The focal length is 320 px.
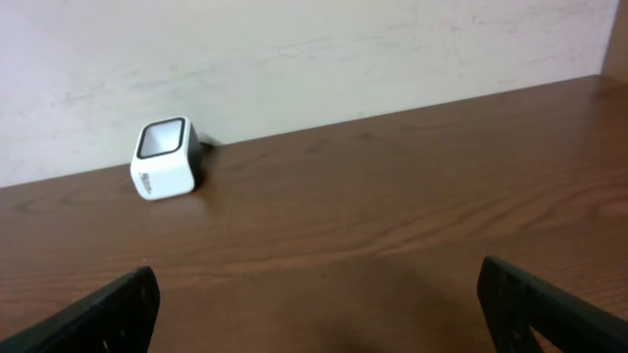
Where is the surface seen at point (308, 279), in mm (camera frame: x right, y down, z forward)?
(-2, 100, 304)

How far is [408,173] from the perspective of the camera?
42.4cm

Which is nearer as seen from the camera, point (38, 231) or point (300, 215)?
point (300, 215)

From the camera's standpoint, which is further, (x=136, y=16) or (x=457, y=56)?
(x=457, y=56)

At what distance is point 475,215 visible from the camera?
33.5cm

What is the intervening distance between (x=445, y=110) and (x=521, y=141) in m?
0.16

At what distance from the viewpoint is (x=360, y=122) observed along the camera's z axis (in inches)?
23.27

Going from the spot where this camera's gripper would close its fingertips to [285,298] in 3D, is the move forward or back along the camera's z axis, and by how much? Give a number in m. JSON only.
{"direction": "forward", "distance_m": 0.196}

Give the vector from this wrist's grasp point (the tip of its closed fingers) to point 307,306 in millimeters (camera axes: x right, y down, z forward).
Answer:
(-3, 81, 185)

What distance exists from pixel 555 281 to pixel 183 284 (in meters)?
0.34

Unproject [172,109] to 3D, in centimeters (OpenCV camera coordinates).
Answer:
(-25.3, -12.0, 57.7)

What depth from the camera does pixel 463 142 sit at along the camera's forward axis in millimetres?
464

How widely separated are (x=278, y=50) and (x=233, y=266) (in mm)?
363

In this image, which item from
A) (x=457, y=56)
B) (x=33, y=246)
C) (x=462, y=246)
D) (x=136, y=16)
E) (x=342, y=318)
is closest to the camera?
(x=342, y=318)

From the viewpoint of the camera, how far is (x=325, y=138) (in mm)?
558

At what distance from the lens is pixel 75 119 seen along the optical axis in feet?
1.91

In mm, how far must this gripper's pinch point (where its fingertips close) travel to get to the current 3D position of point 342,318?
190

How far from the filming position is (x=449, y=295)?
26.2cm

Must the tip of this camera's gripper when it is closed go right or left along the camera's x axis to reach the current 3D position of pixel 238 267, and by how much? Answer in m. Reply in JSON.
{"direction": "left", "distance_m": 0.076}

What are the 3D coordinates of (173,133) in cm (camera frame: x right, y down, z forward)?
(-21.4, -6.4, 49.3)

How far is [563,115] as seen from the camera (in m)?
0.48

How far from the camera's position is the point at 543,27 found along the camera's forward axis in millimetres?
528

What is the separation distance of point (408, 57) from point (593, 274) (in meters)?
0.41

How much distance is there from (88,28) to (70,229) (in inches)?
12.54

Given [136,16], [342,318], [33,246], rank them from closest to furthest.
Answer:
[342,318] < [33,246] < [136,16]

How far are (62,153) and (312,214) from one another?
54.7cm

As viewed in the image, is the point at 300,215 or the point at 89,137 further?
the point at 89,137
